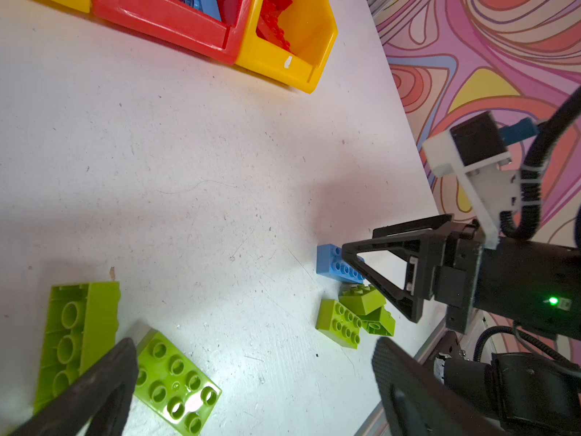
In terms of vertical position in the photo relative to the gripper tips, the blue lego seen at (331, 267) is further up.
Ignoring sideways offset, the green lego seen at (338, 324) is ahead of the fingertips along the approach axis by 11.8 centimeters.
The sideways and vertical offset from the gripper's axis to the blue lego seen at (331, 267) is 8.8 centimeters right and 8.4 centimeters down.
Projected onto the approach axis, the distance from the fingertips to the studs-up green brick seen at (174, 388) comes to 3.3 centimeters.
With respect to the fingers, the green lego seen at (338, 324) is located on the right.
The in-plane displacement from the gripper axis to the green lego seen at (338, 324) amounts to 9.0 centimeters right and 12.4 centimeters down.
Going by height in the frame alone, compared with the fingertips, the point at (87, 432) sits lower.
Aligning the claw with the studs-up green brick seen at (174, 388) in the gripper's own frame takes 5.1 centimeters left and 7.6 centimeters down.
